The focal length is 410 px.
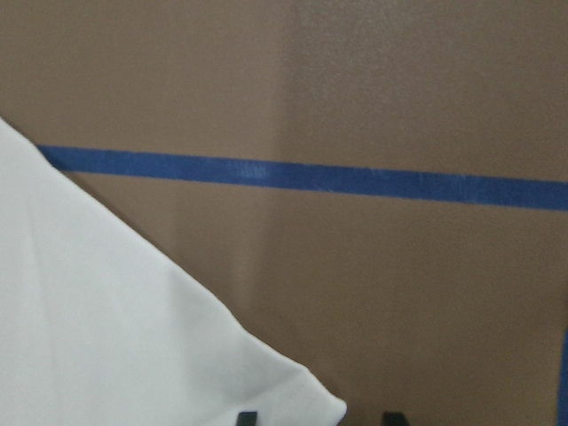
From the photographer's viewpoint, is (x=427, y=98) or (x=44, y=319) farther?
(x=44, y=319)

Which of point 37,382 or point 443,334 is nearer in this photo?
point 443,334

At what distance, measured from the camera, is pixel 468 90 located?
0.148 metres

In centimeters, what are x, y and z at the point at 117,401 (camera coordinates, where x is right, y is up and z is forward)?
(-6.8, -7.7, 16.6)

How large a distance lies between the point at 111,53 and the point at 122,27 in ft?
0.038

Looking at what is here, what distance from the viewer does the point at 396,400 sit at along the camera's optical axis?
0.154 m

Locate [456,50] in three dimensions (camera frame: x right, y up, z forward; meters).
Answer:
(0.062, 0.058, 0.148)

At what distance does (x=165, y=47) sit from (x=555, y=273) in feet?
0.554

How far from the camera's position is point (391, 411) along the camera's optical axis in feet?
0.505

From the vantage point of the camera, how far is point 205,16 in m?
0.161

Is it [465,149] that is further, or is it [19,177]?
[19,177]

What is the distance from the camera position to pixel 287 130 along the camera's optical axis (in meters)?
0.157

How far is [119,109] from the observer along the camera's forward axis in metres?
0.166

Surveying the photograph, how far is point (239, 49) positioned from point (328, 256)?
8.7cm

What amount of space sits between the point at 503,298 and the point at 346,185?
70mm

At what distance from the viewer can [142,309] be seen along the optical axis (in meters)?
0.164

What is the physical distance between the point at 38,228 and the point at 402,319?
15.0cm

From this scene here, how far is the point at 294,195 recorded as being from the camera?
0.516 feet

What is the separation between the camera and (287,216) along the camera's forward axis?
0.158 meters

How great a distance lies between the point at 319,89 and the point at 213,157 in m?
0.048

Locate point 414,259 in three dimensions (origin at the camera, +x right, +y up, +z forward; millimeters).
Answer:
(48, -18, 152)
